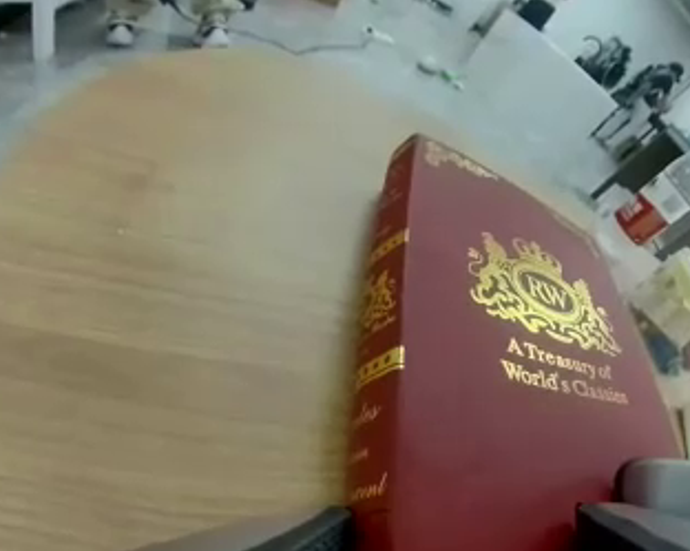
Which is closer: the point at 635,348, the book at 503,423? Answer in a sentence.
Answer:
The book at 503,423 is nearer the lens.
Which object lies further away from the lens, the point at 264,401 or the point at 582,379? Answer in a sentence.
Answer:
That would be the point at 264,401.
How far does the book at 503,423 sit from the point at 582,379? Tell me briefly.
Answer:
Just about 0.043 m.
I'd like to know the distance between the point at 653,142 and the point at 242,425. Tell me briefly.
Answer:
roughly 2.559 m
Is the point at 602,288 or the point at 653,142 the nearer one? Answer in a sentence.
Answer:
It looks like the point at 602,288 is nearer.
